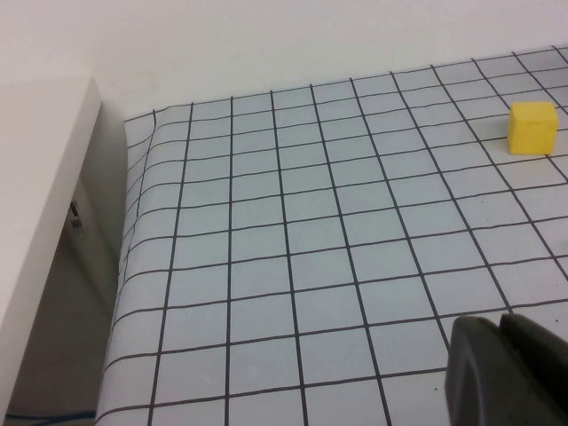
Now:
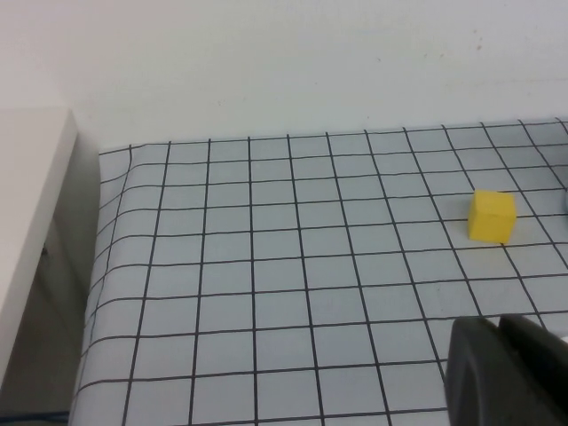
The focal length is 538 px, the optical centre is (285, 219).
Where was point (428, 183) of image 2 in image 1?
[461, 110]
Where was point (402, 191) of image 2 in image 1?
[434, 119]
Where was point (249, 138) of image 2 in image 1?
[272, 91]
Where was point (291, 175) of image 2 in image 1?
[317, 119]
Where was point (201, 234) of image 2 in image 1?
[229, 178]
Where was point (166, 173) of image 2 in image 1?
[190, 132]
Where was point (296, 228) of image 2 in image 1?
[326, 163]
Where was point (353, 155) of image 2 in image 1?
[380, 94]
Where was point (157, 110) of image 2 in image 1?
[177, 70]
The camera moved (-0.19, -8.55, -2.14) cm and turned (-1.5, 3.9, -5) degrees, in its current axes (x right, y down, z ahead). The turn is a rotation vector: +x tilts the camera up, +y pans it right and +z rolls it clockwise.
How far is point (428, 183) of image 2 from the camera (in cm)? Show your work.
In image 1: (461, 110)
Lens distortion: small
With the camera's turn undone = (461, 110) rotated by (1.5, -3.9, 5) degrees = (431, 112)
Parallax in y = 112 - 183 = -71 px
Pixels from centre = 112 - 219 = -107 px
Depth = (focal length × move down - pixels from centre × move ahead) / parallax = (538 × (-8.55) - (-107) × (-2.14)) / (-71) = (-4599.9 - 228.98) / (-71) = -4828.88 / (-71) = 68.0 cm
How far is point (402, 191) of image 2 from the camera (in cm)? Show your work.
In image 1: (434, 119)
Lens distortion: small
With the camera's turn undone = (434, 119) rotated by (1.5, -3.9, 5) degrees = (405, 118)
Parallax in y = 118 - 191 = -73 px
Pixels from centre = 118 - 219 = -101 px
Depth = (focal length × move down - pixels from centre × move ahead) / parallax = (538 × (-8.55) - (-101) × (-2.14)) / (-73) = (-4599.9 - 216.14) / (-73) = -4816.04 / (-73) = 66.0 cm
